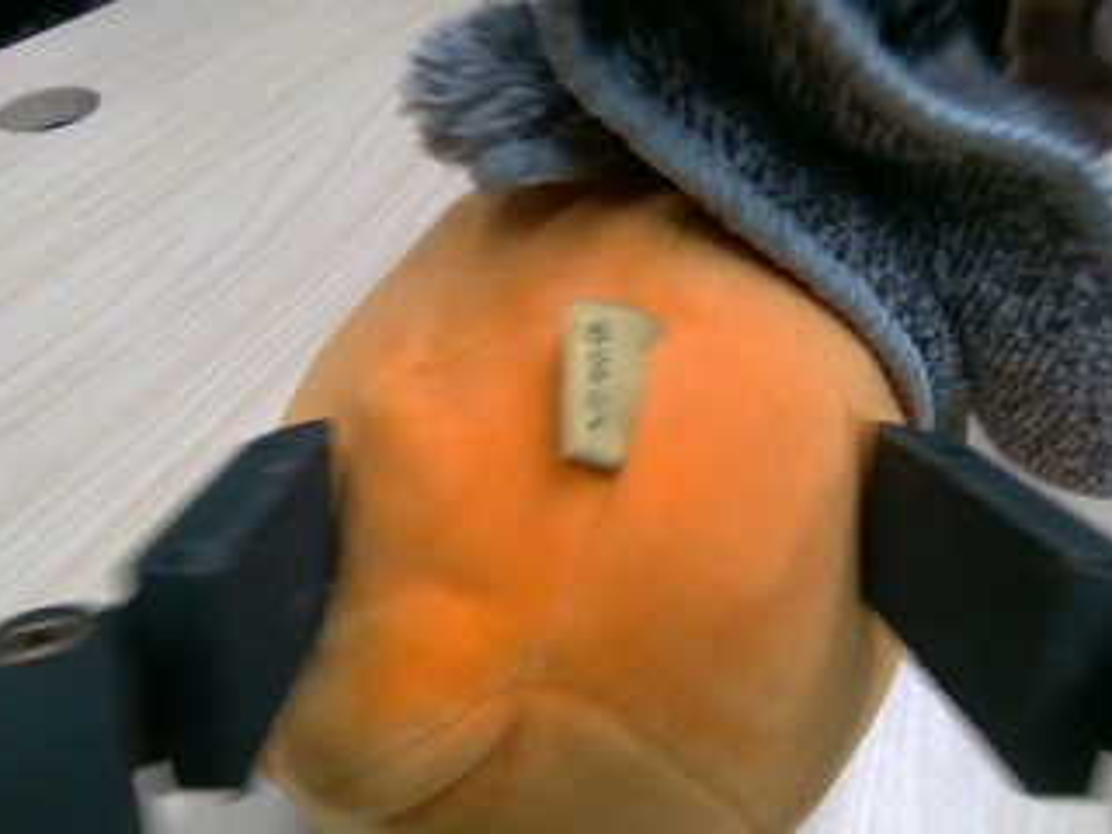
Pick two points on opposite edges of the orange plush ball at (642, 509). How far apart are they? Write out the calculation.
Real size: about 6.1 cm
Edge pixels: (342, 505), (856, 512)
Size in pixels = sqrt((856 - 342)^2 + (512 - 505)^2) = 514 px
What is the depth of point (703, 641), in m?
0.078
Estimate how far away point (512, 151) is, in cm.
10.7
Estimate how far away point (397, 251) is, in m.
0.293
